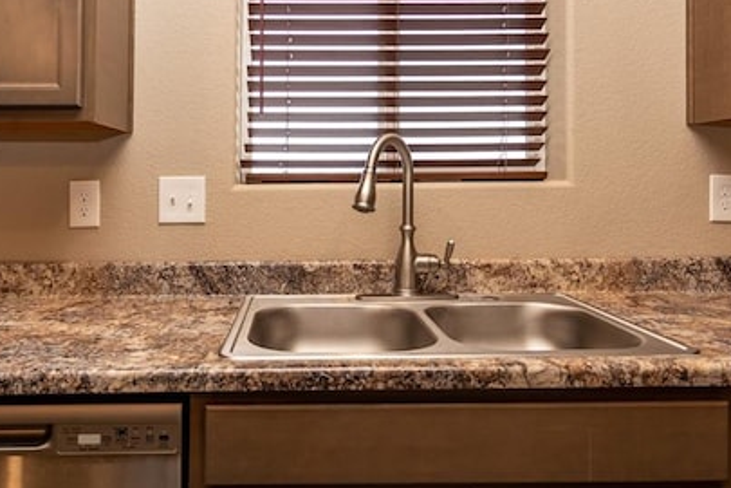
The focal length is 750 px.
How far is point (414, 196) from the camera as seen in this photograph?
1777 millimetres

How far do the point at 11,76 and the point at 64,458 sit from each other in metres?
0.80

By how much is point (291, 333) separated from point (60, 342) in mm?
501

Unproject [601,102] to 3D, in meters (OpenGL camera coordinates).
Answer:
(0.57, 0.34, -1.77)

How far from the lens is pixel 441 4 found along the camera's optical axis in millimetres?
1883

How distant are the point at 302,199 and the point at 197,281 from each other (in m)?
0.31

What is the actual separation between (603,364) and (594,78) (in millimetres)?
959

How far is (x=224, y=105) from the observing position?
71.0 inches

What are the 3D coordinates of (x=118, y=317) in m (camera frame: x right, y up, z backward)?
(-0.47, -0.14, -1.49)

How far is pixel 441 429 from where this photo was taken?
3.42 ft

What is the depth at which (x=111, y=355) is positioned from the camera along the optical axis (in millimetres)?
1138

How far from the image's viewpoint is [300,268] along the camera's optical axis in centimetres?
177

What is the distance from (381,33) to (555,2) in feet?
1.42

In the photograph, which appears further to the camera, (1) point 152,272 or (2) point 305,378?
(1) point 152,272

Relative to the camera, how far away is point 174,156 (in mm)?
1807

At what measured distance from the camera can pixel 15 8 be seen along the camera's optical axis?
4.94ft

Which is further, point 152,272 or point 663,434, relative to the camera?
point 152,272

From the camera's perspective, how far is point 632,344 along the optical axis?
4.06ft

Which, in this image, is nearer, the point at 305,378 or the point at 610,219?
the point at 305,378

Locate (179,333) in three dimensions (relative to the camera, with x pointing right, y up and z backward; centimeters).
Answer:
(-32, -15, -131)

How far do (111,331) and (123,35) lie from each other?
744mm
